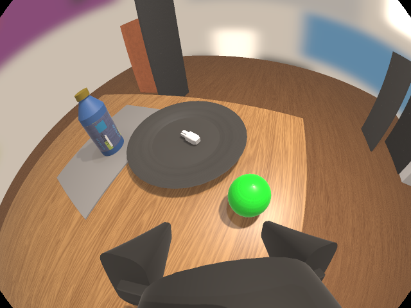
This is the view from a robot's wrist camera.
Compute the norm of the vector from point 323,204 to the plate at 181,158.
53.2 in
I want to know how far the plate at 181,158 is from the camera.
10.5 in
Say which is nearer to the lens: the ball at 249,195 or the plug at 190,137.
the ball
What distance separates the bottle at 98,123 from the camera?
9.5 in
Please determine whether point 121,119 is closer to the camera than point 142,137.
no
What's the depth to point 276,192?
8.4 in
